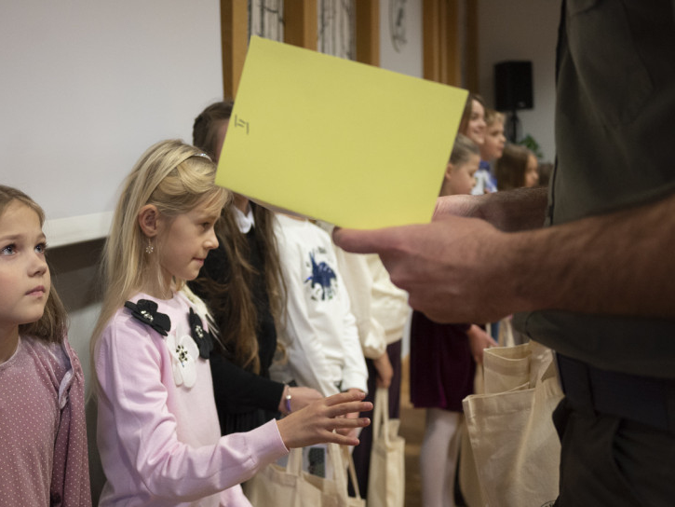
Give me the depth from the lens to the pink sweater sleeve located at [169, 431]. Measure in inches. 86.5 inches
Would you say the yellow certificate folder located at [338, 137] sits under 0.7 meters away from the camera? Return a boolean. False
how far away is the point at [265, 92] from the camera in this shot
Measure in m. 1.508 meters
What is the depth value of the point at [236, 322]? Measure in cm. 266.8 centimeters
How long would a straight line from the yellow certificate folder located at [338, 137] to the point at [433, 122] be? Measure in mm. 117 millimeters
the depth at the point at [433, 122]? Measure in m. 1.472 meters
